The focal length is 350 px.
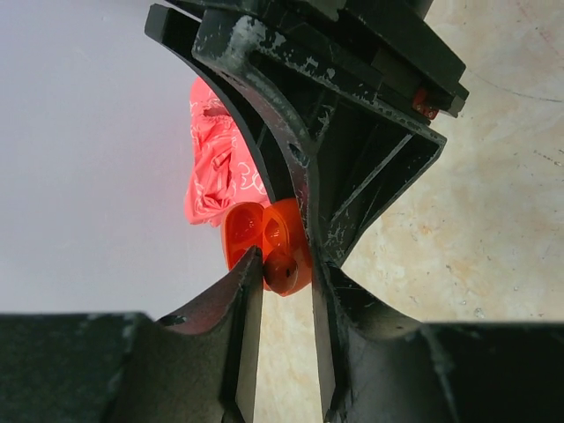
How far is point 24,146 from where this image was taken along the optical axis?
0.571m

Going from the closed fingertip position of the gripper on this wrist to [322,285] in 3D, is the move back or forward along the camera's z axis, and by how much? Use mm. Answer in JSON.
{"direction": "back", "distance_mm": 47}

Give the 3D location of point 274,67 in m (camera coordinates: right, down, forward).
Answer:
(-0.003, -0.038, 0.091)

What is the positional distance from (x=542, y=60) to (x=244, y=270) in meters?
0.254

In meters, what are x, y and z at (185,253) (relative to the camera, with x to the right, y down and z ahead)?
(-0.206, 0.084, 0.701)

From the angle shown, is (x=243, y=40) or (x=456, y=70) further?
(x=456, y=70)

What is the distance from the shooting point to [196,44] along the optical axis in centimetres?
8.5

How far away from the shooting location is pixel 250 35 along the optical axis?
0.071 meters

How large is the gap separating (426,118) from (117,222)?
62.6cm

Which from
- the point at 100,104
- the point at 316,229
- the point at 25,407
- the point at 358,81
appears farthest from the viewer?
the point at 100,104

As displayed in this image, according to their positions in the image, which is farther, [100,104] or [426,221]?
[100,104]

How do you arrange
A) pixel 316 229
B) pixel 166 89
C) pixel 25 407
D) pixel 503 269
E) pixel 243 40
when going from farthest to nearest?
pixel 166 89 > pixel 503 269 > pixel 316 229 > pixel 243 40 > pixel 25 407

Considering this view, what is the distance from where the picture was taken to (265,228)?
15.7 centimetres

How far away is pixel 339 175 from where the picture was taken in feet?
0.433

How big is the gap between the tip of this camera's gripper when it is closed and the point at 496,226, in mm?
199

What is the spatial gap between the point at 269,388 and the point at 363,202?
57.6 centimetres

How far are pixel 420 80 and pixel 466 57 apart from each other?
0.671 ft

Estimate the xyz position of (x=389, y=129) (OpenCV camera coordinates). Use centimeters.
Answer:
(3.8, -3.1, 12.7)

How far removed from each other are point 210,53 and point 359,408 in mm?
80

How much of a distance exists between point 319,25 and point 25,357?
84mm

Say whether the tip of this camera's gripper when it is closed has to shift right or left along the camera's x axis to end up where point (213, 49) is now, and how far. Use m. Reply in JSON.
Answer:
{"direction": "left", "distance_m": 0.018}

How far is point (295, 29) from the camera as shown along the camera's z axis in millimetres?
76

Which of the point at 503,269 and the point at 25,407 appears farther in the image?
the point at 503,269

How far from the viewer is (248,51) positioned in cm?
7.3

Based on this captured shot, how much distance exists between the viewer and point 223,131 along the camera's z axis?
1.800 feet

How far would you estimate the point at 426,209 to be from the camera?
31.8 cm

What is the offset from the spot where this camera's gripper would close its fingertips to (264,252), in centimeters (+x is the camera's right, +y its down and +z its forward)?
(-1.1, 0.0, 1.1)
